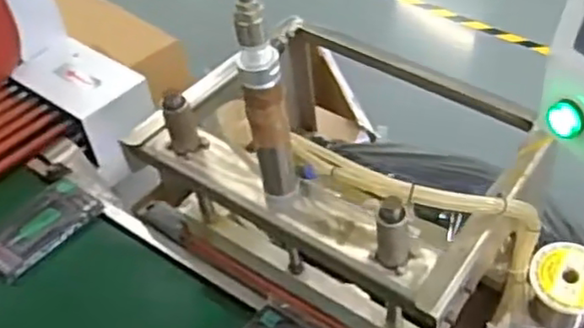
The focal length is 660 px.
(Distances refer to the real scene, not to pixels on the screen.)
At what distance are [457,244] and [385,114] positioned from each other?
1457 millimetres

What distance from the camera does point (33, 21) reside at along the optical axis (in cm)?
114.0

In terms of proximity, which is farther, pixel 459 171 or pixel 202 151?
pixel 459 171

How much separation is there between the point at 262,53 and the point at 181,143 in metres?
0.213

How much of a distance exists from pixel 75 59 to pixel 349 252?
27.91 inches

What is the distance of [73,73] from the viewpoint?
1.129m

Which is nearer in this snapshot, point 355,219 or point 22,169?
point 355,219

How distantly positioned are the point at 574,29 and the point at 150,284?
28.88 inches

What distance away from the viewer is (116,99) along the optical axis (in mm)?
1115

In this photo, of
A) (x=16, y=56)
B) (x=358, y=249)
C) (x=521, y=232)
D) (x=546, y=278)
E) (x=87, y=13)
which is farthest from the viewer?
(x=87, y=13)

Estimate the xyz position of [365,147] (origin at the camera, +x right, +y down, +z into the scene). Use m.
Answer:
(0.119, -0.025, 1.037)

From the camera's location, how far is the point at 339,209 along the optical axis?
26.23 inches

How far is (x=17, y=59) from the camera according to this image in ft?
3.725

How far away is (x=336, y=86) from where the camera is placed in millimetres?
1670

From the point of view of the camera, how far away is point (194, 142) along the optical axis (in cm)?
72.7

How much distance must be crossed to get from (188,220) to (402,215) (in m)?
0.375

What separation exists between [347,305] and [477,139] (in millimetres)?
1357

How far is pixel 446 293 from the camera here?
587mm

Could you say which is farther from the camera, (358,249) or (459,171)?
(459,171)

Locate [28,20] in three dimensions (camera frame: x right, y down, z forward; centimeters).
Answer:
(-40.5, -23.2, 113.5)

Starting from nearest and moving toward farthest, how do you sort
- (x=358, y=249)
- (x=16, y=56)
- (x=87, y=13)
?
1. (x=358, y=249)
2. (x=16, y=56)
3. (x=87, y=13)

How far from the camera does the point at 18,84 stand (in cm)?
113.4

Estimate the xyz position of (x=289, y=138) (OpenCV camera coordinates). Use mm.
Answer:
(1, -24, 614)
